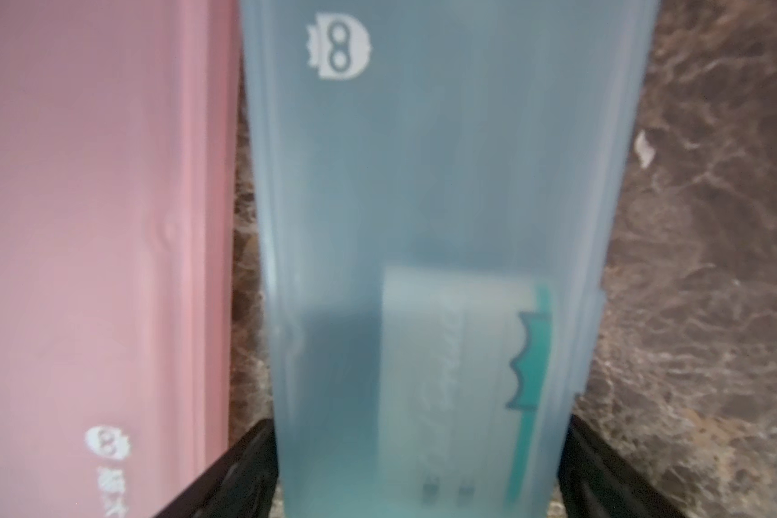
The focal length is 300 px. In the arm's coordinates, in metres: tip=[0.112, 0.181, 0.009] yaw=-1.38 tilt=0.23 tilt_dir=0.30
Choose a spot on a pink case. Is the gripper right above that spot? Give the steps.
Pink case: at (109, 80)
Going straight down, the gripper lands at: (427, 436)
Gap right in the image ≈ -0.075 m
Gap up in the image ≈ 0.094 m
Image right, in the arm's axes = (cos(yaw), sin(yaw)) = (cos(-1.38), sin(-1.38)) = (0.190, -0.982)
Image up, in the arm's axes = (-sin(yaw), cos(yaw)) = (0.982, 0.190)
Move = gap right × image right + gap up × image up = -0.075 × (0.190, -0.982) + 0.094 × (0.982, 0.190) = (0.078, 0.092) m
Target = tip + move = (0.112, 0.181) + (0.078, 0.092) = (0.190, 0.273) m
Distance to move = √(0.078² + 0.092²) = 0.121 m
Lined up (within 0.02 m)? 0.121 ≥ 0.02, so no
